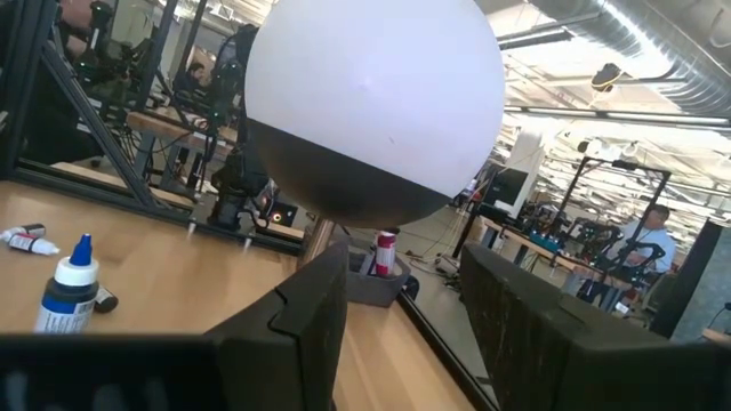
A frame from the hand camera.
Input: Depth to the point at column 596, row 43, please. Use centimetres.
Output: I'd estimate 306.8 cm.
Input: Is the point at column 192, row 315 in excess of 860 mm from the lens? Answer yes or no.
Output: no
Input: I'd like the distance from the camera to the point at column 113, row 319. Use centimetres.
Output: It's 39.1 cm away.
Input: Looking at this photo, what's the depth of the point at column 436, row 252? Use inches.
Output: The point at column 436, row 252 sits about 186.9 in away.
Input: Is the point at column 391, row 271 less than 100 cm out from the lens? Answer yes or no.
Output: yes
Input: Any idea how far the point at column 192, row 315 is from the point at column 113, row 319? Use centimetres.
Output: Just about 8.5 cm.
